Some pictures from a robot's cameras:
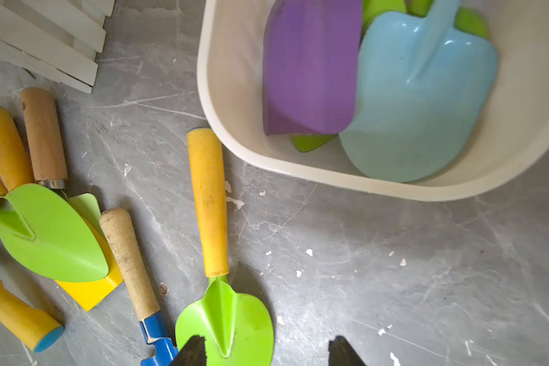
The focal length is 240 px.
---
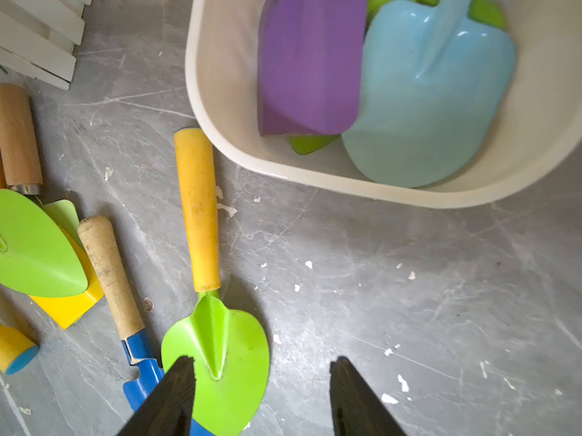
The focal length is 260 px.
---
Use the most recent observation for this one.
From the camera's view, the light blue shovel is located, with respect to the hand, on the right.
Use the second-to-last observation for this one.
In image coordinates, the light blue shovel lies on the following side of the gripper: right.
